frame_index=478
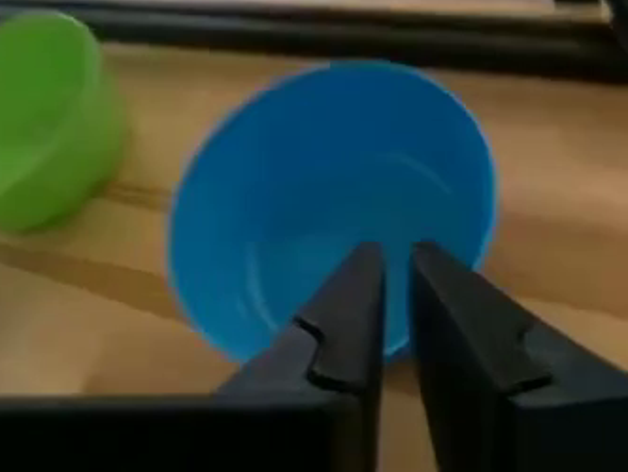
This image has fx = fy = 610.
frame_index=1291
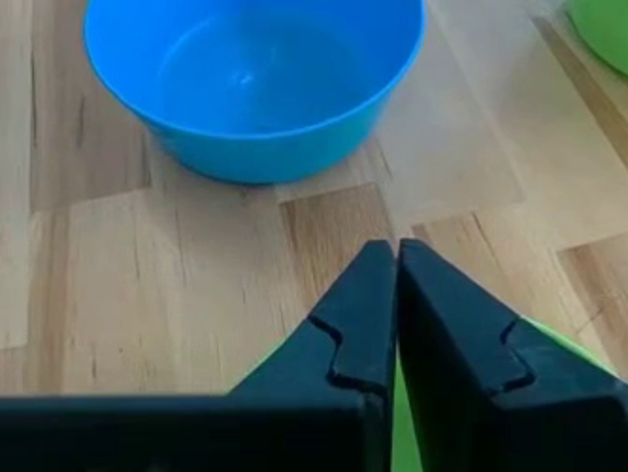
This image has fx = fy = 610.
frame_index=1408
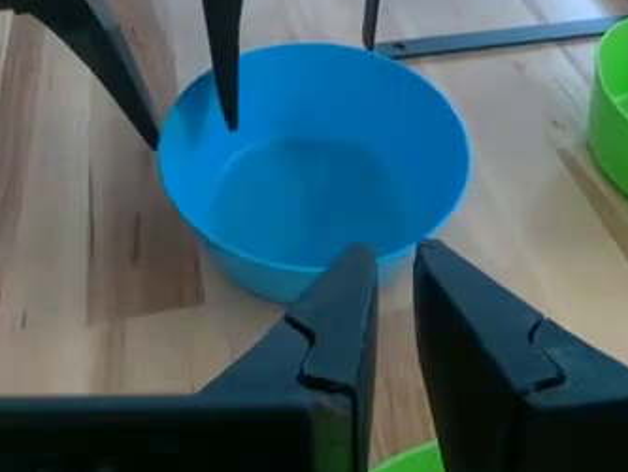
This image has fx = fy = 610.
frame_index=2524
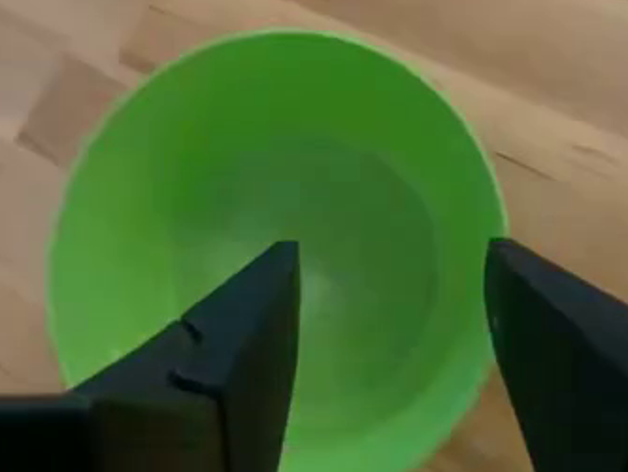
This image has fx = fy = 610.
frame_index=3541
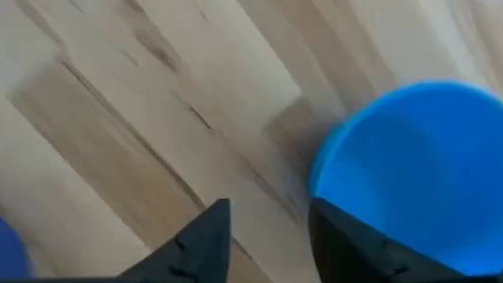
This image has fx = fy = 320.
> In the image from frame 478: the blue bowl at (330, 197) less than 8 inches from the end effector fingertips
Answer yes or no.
yes
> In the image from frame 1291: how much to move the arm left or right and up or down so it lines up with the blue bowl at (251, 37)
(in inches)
left: 2.0 inches, up: 0.5 inches
